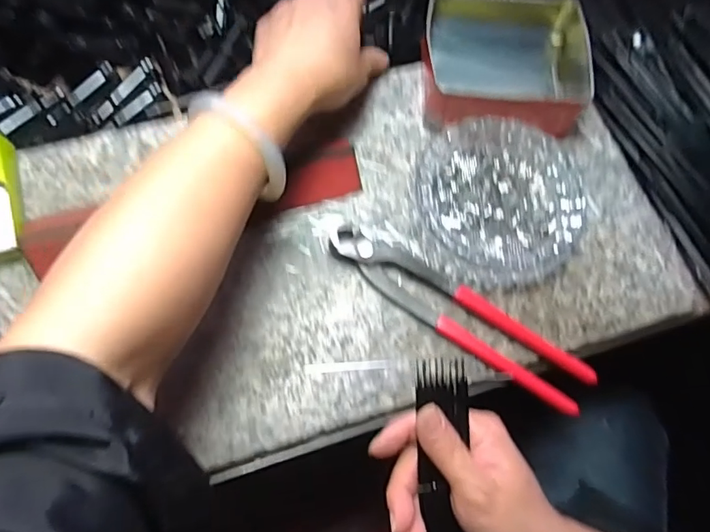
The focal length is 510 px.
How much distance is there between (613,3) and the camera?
42.5 centimetres

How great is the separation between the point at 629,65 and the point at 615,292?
187 mm

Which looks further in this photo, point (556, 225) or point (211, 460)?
point (556, 225)

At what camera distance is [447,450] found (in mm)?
286

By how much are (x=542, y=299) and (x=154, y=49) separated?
370 millimetres

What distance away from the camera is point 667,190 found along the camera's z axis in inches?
15.70

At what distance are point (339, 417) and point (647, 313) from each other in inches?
9.15

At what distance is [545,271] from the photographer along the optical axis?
0.370m

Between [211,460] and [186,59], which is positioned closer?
[211,460]

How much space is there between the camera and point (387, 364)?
1.120ft

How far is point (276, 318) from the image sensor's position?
347 mm

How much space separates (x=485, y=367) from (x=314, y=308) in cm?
12.4

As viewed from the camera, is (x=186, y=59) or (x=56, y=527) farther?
(x=186, y=59)

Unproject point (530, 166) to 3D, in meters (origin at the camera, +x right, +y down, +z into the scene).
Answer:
(0.134, -0.076, 0.388)

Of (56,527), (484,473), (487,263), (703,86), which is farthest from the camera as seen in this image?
(703,86)

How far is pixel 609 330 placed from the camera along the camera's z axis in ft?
1.180

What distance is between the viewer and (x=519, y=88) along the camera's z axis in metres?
0.425

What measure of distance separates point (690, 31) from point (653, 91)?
0.070 m

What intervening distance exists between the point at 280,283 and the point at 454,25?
0.837 ft

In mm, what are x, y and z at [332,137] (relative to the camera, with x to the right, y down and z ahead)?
(-18, -101, 399)

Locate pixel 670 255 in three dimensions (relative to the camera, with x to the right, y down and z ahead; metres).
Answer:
(0.238, -0.008, 0.383)

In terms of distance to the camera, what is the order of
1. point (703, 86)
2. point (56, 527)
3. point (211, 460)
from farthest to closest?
point (703, 86) > point (211, 460) > point (56, 527)

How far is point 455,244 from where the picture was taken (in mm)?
366
